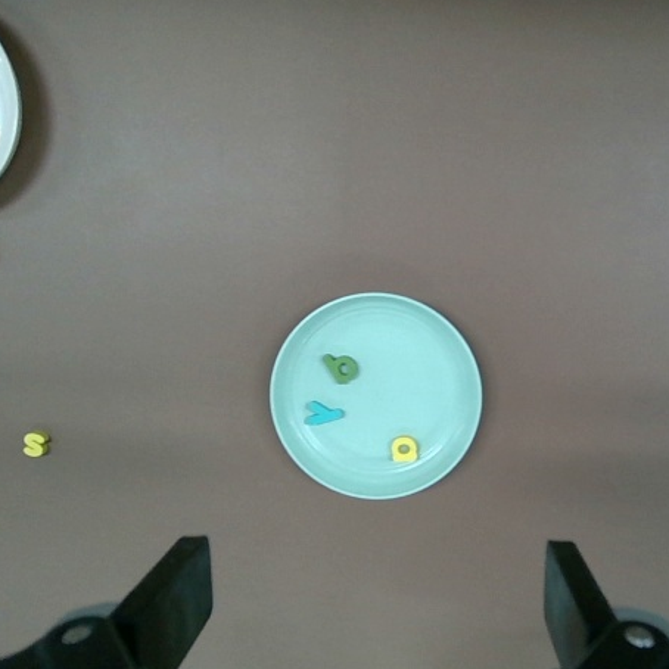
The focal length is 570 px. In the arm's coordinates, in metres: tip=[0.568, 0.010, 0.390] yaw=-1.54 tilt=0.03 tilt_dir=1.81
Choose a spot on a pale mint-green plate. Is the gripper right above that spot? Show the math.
Pale mint-green plate: pixel (414, 388)
Going straight down, the gripper lands at: (417, 358)
Gap right in the image: about -0.003 m
Gap up in the image: about -0.029 m
Image right, in the arm's axes = (cos(yaw), sin(yaw)) = (cos(-1.54), sin(-1.54)) = (0.031, -1.000)
Image up, in the arm's axes = (-sin(yaw), cos(yaw)) = (1.000, 0.031)
Move = gap right * image right + gap up * image up = -0.003 * (0.031, -1.000) + (-0.029) * (1.000, 0.031) = (-0.029, 0.002) m
Goal = tip + move = (0.568, 0.010) + (-0.029, 0.002) = (0.539, 0.012) m
Length of the move = sqrt((-0.029)^2 + 0.002^2) = 0.029 m
Lined up (within 0.02 m)? 0.029 >= 0.02, so no
